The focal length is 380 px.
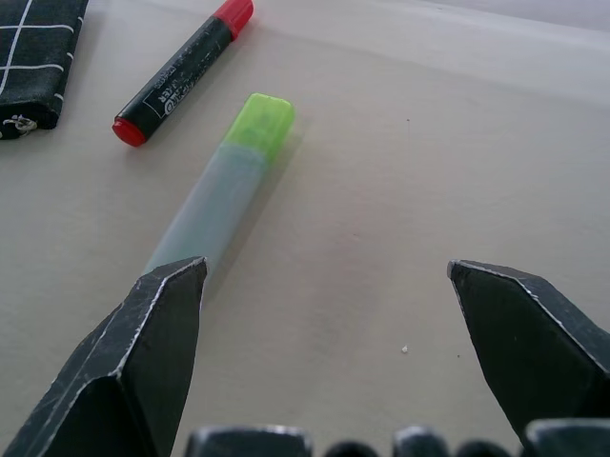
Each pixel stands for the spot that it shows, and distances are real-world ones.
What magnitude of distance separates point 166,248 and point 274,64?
0.122 meters

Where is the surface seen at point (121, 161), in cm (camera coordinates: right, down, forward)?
(-9.1, -3.4, 19.1)

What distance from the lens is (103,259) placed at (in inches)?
6.54

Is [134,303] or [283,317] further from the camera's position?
[283,317]

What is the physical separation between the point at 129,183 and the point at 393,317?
13.8 cm

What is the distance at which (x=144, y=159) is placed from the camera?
0.190 metres

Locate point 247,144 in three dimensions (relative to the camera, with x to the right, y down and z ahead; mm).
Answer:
(-25, -41, 181)

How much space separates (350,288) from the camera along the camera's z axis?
0.151 m

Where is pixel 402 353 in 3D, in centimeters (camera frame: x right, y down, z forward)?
(3.7, 4.5, 13.5)

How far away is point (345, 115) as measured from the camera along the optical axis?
0.192m

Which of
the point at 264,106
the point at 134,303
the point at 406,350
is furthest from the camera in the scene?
the point at 264,106

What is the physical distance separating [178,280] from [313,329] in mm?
76

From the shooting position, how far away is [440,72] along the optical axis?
0.663ft

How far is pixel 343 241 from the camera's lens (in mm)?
161

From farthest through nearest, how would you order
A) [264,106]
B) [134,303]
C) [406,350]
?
1. [264,106]
2. [406,350]
3. [134,303]

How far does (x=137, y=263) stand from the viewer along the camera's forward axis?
16.4 cm

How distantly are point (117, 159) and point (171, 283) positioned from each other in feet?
0.465

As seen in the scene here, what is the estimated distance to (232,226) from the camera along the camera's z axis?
0.166 m

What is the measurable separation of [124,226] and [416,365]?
13.8 cm

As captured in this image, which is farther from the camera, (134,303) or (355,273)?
(355,273)

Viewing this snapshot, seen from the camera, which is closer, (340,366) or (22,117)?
(340,366)

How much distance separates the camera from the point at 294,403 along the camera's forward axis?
13.1 cm

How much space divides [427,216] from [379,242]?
0.080ft
